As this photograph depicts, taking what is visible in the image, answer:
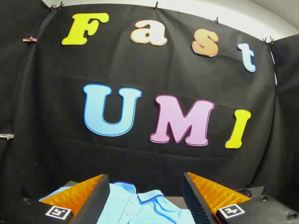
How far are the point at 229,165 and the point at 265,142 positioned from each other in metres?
0.397

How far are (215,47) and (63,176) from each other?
55.93 inches

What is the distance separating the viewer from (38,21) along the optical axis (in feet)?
2.103

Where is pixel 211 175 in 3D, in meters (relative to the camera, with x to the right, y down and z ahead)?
(0.416, 0.484, 0.856)

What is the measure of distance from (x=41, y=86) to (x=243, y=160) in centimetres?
147.4

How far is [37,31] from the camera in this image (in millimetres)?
681

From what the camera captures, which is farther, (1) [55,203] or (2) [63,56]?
(2) [63,56]

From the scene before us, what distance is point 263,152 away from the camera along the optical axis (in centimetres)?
89.4

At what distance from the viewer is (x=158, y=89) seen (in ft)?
2.729

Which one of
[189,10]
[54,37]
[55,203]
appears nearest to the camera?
[55,203]

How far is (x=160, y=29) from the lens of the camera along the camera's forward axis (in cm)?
83.3

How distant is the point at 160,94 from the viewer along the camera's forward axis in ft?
2.731

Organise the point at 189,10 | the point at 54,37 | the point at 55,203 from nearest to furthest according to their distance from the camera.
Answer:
1. the point at 55,203
2. the point at 54,37
3. the point at 189,10

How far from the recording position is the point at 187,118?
0.843 metres

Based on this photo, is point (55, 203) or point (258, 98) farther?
point (258, 98)

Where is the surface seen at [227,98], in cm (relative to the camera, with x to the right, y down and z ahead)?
(49.6, -9.6, 87.0)

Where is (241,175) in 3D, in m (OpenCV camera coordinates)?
(0.697, 0.555, 0.874)

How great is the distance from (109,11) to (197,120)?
40.38 inches

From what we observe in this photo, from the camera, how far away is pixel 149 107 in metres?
0.827

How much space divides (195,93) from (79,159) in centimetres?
82.7

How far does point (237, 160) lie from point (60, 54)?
4.690 ft

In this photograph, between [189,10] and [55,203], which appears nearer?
[55,203]

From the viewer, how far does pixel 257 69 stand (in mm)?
909
